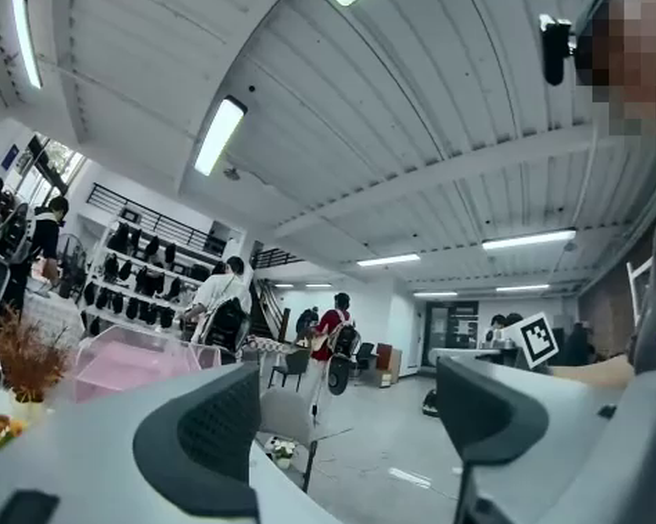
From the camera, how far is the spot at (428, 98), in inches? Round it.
Estimated at 50 inches.
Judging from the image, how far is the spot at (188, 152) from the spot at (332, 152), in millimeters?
Roughly 1763 millimeters.
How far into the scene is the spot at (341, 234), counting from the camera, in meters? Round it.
It's about 3.82 meters away.
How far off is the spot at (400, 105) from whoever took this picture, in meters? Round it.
Depth: 1.39 meters.
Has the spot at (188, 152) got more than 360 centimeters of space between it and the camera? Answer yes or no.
no
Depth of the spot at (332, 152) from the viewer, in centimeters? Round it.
206 centimeters or so.
